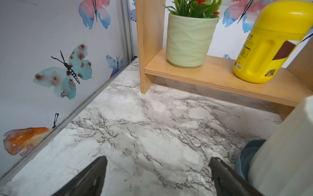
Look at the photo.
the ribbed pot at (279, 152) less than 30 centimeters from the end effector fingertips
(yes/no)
yes

